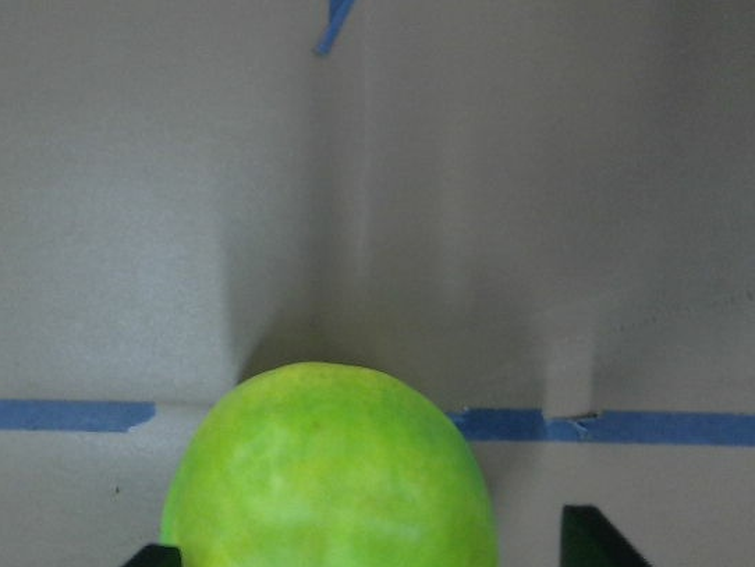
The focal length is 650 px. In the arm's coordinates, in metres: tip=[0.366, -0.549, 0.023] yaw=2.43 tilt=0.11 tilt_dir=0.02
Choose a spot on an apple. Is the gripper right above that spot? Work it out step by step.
Apple: pixel (330, 500)
Where the gripper would land: (360, 471)
Gap right in the image ~ -0.005 m
Gap up in the image ~ 0.024 m, ignoring height (the point only appears below the landing spot because of the viewpoint)
Image right, in the arm's axes = (cos(yaw), sin(yaw)) = (cos(2.43), sin(2.43)) = (-0.757, 0.653)
Image up, in the arm's axes = (-sin(yaw), cos(yaw)) = (-0.653, -0.757)
Move = gap right * image right + gap up * image up = -0.005 * (-0.757, 0.653) + 0.024 * (-0.653, -0.757) = (-0.012, -0.021) m
Target = tip + move = (0.366, -0.549) + (-0.012, -0.021) = (0.354, -0.570) m
Distance to move = sqrt((-0.012)**2 + (-0.021)**2) = 0.024 m
Lined up (within 0.02 m)? 0.024 >= 0.02, so no
